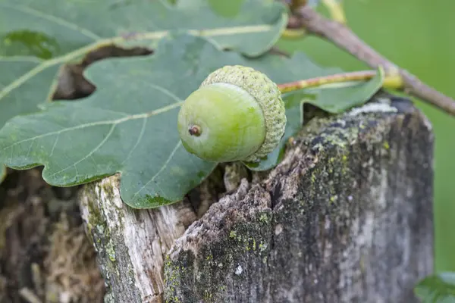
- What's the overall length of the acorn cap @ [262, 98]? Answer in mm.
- ~17 mm
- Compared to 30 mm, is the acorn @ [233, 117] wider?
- no
